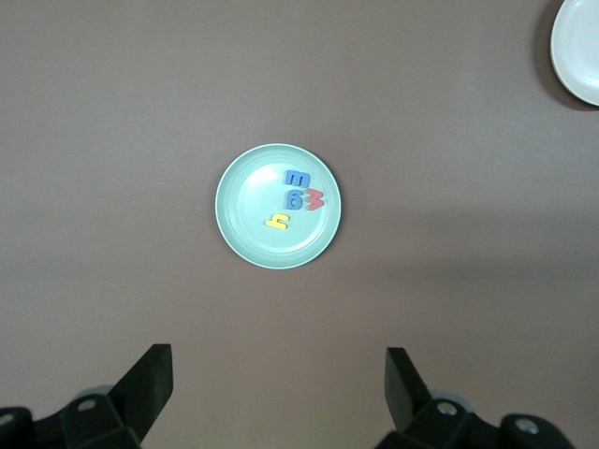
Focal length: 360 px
Are the camera and the green plate at x=245, y=202 separated by more than 400 millimeters? Reply YES or NO. -> YES
Depth order question: does the cream plate at x=582, y=47 come after the spot at pixel x=38, y=344 going away from the camera? Reply YES or NO. -> NO
Estimate the distance from the camera to the spot at pixel x=334, y=430. Tell me briefly. -> The depth is 656 millimeters.
How far away from the viewer does the spot at pixel x=386, y=340 sit? Tell me briefly. -> I'd say 626 millimeters.
If I'm looking through this camera, how far away is the spot at pixel x=529, y=337? Tell me briefly. -> Maybe 616 millimeters.
Find the depth of the spot at pixel x=38, y=191. Tell me briefly. -> Close to 609 millimeters.
